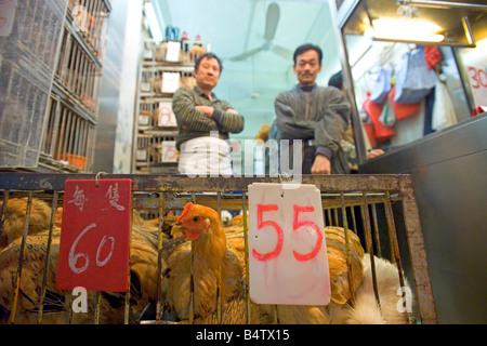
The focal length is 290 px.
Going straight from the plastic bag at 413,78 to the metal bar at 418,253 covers 1383 mm.
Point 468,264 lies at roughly 773 mm from the camera.
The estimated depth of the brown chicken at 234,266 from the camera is 680 mm.
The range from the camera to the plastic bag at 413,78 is 1575 mm.
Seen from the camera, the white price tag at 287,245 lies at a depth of 487 mm.
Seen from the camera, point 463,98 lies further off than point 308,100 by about 204 mm.
